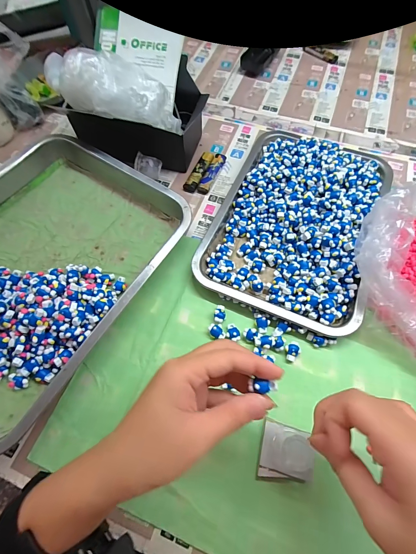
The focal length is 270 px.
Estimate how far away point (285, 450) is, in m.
0.257
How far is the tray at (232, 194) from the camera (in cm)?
37.9
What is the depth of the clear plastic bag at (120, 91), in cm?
37.5
